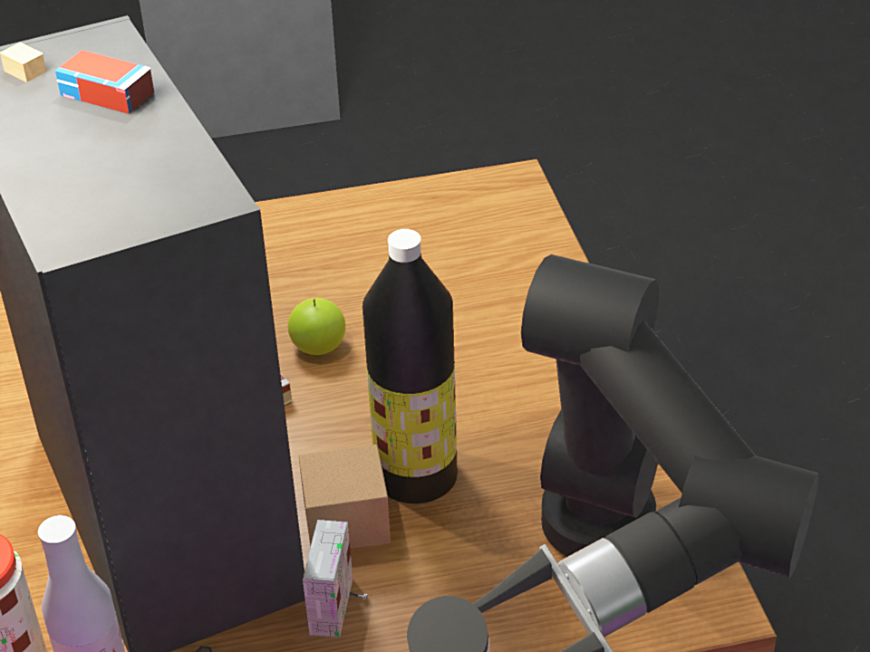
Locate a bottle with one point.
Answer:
(411,374)

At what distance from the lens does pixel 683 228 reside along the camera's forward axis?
125.62 inches

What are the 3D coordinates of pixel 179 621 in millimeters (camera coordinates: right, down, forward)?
(-240, 278, 1464)

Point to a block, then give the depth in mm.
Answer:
(24, 62), 1376 mm

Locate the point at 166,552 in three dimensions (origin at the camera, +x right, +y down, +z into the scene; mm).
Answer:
(-242, 204, 1403)

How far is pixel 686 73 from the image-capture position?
3.656 meters

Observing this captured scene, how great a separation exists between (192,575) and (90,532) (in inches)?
4.31

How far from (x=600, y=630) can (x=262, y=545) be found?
373mm

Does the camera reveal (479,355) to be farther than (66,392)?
Yes

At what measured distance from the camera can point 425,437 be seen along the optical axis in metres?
1.564

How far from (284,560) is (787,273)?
1825 mm

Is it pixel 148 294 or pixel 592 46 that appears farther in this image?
pixel 592 46

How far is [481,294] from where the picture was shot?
6.185ft

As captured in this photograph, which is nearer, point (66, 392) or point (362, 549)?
point (66, 392)

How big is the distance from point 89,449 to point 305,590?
27.2cm

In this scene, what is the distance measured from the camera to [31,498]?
5.393 ft

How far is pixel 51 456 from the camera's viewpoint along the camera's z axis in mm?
1633

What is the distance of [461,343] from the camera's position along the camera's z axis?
71.52 inches

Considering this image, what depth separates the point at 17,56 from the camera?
1384 mm
